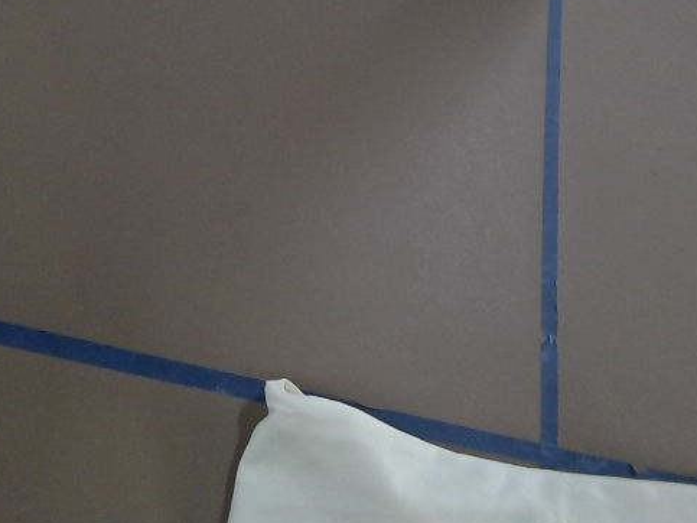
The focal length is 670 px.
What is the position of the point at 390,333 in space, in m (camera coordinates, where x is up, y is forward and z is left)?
(-0.032, 0.303, -0.019)

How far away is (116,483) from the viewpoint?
0.252 metres

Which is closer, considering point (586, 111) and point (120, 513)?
point (120, 513)

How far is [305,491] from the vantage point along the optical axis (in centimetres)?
25.8

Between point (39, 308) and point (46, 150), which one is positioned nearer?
point (39, 308)

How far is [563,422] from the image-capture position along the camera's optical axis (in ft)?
1.010

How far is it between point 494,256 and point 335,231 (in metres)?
0.081

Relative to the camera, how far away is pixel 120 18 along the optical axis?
1.088 ft

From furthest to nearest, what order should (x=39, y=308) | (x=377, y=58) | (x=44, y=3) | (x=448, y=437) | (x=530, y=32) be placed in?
1. (x=530, y=32)
2. (x=377, y=58)
3. (x=44, y=3)
4. (x=448, y=437)
5. (x=39, y=308)

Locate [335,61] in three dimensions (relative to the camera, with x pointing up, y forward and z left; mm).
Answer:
(106, 355, 7)

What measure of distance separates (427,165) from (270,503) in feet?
0.594

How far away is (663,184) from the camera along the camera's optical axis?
15.02 inches

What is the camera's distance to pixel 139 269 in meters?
0.285

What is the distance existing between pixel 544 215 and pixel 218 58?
18.5 centimetres

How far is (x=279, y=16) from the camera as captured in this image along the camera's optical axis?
35.7 cm

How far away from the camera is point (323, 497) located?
260 mm

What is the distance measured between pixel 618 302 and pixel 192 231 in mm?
213

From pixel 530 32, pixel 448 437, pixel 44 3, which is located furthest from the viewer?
pixel 530 32

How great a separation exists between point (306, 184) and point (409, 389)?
0.107 m

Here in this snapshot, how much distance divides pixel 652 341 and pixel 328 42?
227 mm

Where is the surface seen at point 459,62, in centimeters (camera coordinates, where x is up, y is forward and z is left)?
(11.1, 37.6, -6.2)

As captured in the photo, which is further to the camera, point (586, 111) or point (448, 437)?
point (586, 111)

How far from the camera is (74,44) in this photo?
319 millimetres
